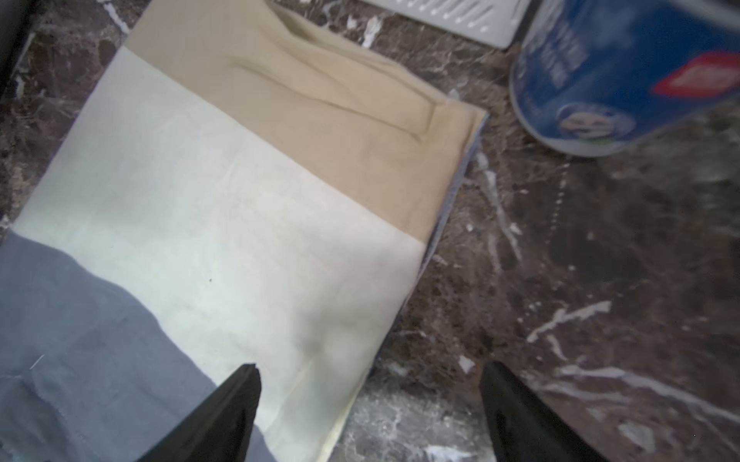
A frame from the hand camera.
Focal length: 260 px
Q: Would a 5 centimeters advance of the TCP along its approach vector fall short of the white slotted plastic file organiser seen at [484, 20]?
A: yep
Q: The white slotted plastic file organiser seen at [484, 20] is to the right of the end effector, true?
A: yep
Q: vertical offset, wrist-cam image, gripper line to the white slotted plastic file organiser seen at [484, 20]
A: up by 11.6 centimeters
